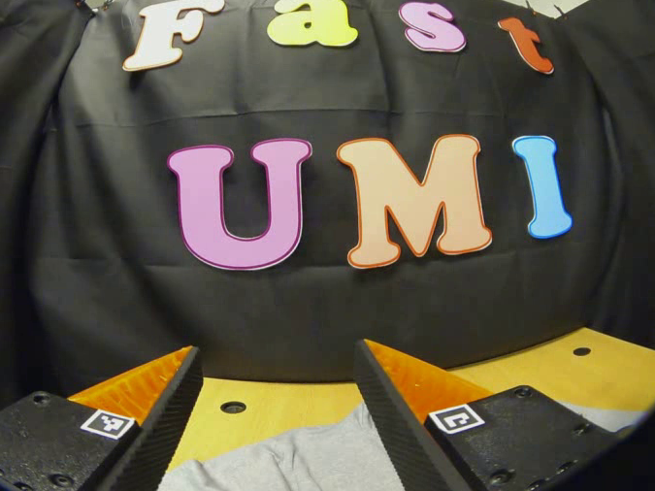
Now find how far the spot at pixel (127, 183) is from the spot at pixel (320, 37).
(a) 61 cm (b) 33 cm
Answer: (a)
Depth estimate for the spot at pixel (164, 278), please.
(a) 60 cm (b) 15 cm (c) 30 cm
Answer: (a)
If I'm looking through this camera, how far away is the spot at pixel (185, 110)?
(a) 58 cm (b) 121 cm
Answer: (a)
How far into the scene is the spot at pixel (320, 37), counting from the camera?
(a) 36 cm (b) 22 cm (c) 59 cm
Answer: (c)
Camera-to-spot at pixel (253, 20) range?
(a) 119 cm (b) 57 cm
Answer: (b)
